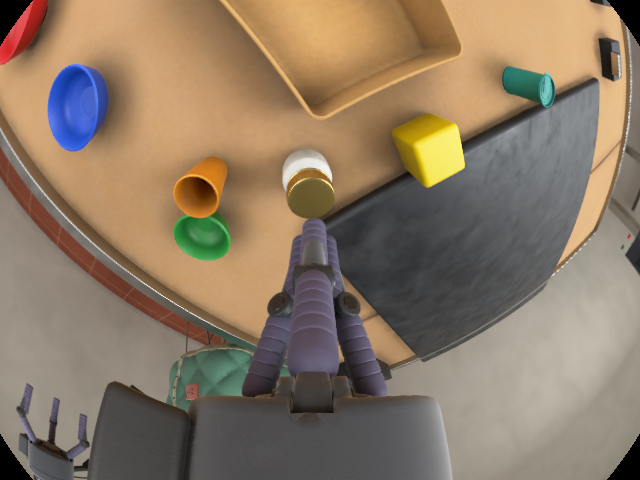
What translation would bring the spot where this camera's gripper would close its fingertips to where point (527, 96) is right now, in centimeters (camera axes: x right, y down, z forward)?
(23.0, -16.1, 0.1)

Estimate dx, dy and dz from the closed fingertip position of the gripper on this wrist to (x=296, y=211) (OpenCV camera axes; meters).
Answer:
(-0.015, -0.027, 0.041)

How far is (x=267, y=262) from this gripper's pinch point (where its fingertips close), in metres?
0.172

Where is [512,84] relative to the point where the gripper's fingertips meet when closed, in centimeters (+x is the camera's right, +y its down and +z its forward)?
(22.0, -17.9, 1.0)

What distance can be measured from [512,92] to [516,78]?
0.023 meters

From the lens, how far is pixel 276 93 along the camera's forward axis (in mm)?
162

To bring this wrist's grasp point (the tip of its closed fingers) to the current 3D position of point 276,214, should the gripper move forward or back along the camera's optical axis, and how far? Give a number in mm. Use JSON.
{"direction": "forward", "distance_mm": 111}

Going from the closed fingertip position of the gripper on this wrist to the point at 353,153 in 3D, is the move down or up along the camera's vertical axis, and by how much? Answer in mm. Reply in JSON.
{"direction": "up", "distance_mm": 89}

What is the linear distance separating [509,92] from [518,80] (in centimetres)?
3.0

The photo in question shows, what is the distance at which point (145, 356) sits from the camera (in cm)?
141.4

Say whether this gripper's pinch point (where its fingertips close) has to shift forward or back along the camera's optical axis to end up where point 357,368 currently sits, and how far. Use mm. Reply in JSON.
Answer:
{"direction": "back", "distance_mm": 50}

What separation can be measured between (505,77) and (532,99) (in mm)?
42

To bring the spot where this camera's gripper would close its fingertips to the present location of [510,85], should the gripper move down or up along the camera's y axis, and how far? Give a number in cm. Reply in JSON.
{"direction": "up", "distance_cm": 18.0}

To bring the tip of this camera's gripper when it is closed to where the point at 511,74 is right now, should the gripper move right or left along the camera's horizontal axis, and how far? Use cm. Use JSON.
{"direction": "right", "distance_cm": 21.8}

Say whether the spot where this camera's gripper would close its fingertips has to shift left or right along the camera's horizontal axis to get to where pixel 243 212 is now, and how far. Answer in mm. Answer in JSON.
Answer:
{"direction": "left", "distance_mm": 80}

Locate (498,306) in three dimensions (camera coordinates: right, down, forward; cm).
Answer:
(56.5, 21.1, 53.6)

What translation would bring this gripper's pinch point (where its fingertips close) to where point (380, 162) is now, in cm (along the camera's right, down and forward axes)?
(6.6, -8.5, 8.6)

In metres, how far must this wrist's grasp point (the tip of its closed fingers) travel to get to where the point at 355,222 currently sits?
0.118

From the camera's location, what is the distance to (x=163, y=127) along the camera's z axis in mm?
158

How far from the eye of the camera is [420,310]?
1.350ft
